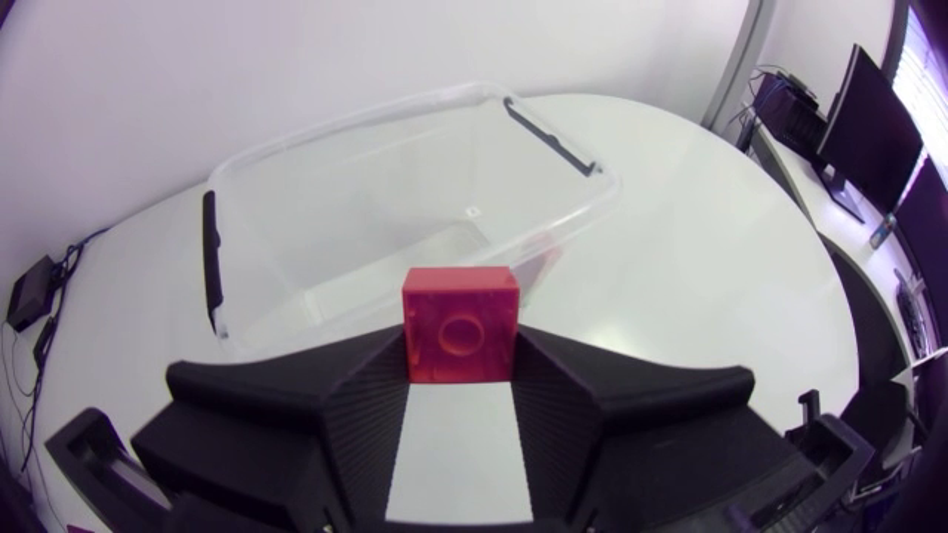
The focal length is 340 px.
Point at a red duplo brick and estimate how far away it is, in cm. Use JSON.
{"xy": [459, 314], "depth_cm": 9.2}
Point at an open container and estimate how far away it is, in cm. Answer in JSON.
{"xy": [590, 184], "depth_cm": 25.0}
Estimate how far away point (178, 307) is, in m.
0.319
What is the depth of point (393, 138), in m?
0.296
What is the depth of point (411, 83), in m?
0.553
